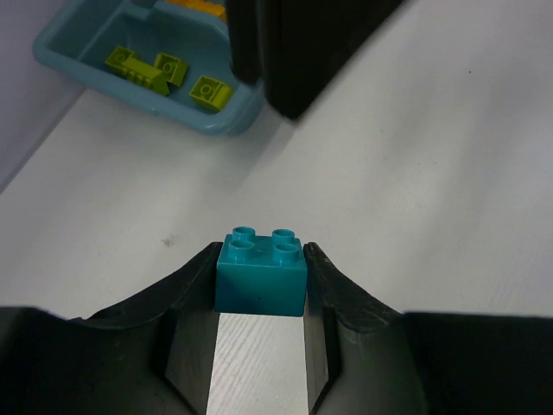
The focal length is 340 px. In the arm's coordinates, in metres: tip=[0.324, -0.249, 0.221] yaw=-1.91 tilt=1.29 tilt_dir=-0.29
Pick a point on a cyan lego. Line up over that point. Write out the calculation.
Cyan lego: pixel (263, 273)
Spot straight below the gripper: (260, 251)
Error right in the picture ~ 0.008 m
Error up in the picture ~ -0.017 m
Picture right, in the arm's axes = (cos(yaw), sin(yaw)) = (cos(-1.91), sin(-1.91)) = (-0.333, -0.943)
Picture up, in the arm's axes = (-sin(yaw), cos(yaw)) = (0.943, -0.333)
Move = error right * picture right + error up * picture up = 0.008 * (-0.333, -0.943) + (-0.017) * (0.943, -0.333) = (-0.019, -0.002) m
Target = tip + move = (0.324, -0.249) + (-0.019, -0.002) = (0.305, -0.251) m
Length of the move = sqrt((-0.019)**2 + (-0.002)**2) = 0.019 m
Lined up to begin with (within 0.02 m)? 0.019 < 0.02, so yes
